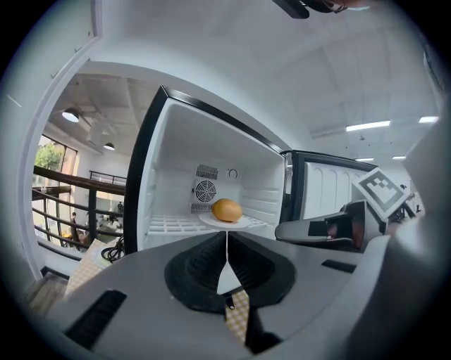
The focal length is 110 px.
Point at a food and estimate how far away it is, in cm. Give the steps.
Position in the image: (227, 210)
Edge pixels: (211, 210), (242, 210)
Size in pixels = 242 − 211 = 31 px
Actual size ≈ 8.7 cm
Distance = focal length × actual size ÷ size in pixels = 110 × 8.7 ÷ 31 = 30.9 cm
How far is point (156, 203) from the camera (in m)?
0.303
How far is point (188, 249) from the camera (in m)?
0.069
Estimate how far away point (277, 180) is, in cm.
35.2
